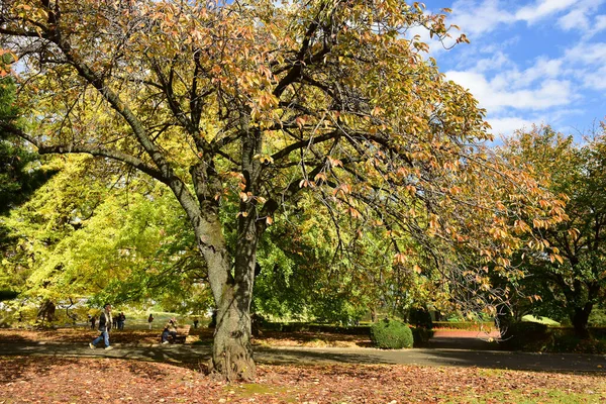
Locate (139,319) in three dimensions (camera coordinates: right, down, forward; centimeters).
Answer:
(-1547, 1116, 4281)

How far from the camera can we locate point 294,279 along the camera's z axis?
18516 mm

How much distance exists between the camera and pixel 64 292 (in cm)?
1666

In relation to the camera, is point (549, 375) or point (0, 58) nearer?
point (0, 58)

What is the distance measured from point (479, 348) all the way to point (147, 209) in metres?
17.4

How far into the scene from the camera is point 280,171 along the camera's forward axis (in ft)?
36.5

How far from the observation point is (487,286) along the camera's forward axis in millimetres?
6457

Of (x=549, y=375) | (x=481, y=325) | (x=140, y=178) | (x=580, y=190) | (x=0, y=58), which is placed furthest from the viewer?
(x=580, y=190)

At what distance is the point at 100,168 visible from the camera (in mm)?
11945

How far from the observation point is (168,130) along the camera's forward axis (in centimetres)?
1280

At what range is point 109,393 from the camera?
689cm

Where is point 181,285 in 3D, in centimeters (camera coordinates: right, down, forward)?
(-474, 325, 1758)

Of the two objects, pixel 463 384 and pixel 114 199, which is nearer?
pixel 463 384

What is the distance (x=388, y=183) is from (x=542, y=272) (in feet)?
60.4

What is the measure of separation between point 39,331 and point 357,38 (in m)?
21.1

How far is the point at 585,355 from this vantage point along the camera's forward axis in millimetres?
19656

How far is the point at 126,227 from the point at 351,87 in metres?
11.0

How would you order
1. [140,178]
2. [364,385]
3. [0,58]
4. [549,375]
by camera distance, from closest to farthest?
[0,58], [364,385], [549,375], [140,178]

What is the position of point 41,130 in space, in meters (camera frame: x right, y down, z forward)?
(-7.82, -2.13, 13.52)

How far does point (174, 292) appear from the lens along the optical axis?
17.0 m

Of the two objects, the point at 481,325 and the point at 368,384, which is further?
the point at 368,384

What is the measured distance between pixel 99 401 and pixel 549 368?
43.2 ft

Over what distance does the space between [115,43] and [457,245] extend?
6.56 m
